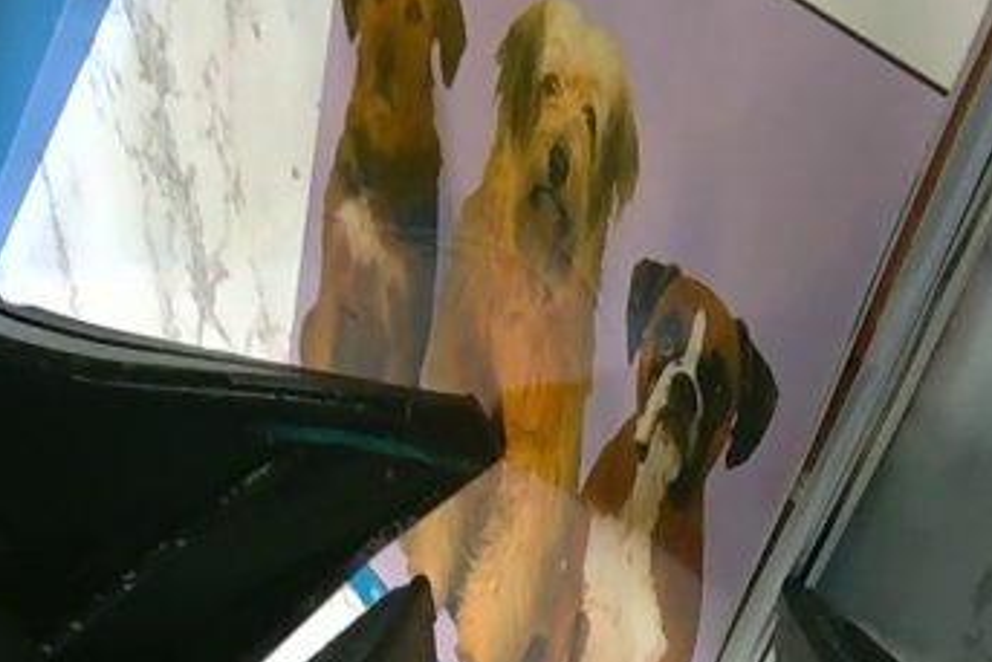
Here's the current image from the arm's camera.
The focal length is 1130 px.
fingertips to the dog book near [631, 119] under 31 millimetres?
No
